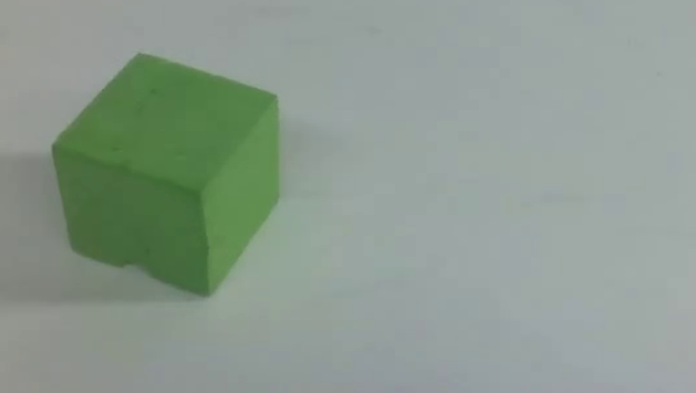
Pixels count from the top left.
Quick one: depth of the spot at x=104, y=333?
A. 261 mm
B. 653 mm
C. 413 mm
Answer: A. 261 mm
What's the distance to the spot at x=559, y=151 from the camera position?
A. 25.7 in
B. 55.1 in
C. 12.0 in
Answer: C. 12.0 in
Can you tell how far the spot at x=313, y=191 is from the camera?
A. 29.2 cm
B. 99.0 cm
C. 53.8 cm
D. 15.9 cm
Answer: A. 29.2 cm
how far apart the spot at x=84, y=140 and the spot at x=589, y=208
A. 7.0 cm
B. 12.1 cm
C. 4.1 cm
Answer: B. 12.1 cm
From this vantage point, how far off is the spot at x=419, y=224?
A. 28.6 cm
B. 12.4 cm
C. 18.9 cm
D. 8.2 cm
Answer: A. 28.6 cm
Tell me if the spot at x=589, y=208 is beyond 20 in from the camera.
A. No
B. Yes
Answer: A. No
